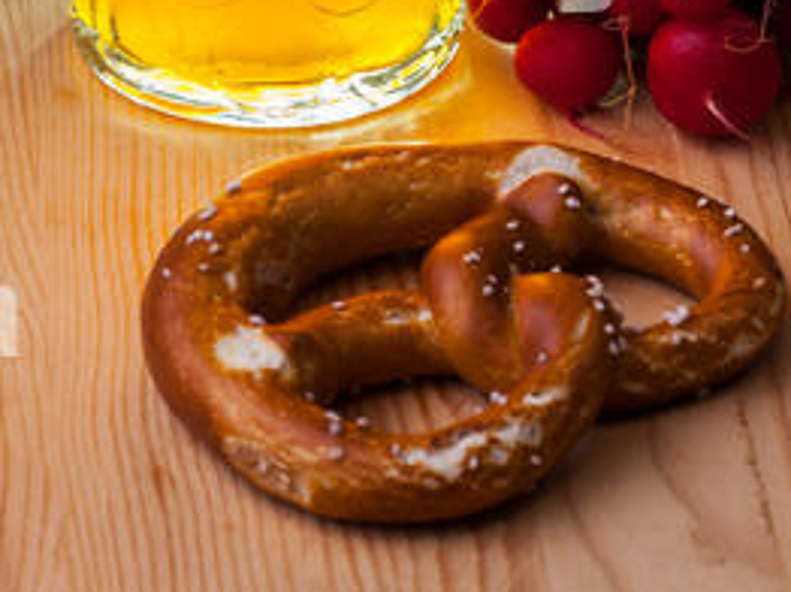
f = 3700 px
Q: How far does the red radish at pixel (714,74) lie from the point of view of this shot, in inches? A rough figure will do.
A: Somewhere near 34 in.
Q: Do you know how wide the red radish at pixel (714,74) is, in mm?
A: I'd put it at 30 mm.
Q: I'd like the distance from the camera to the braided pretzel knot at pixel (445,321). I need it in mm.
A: 806 mm, roughly.
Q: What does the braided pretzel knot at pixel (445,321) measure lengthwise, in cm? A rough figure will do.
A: It's about 14 cm long.
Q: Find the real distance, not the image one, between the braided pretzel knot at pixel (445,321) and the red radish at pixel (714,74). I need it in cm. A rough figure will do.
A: About 11 cm apart.
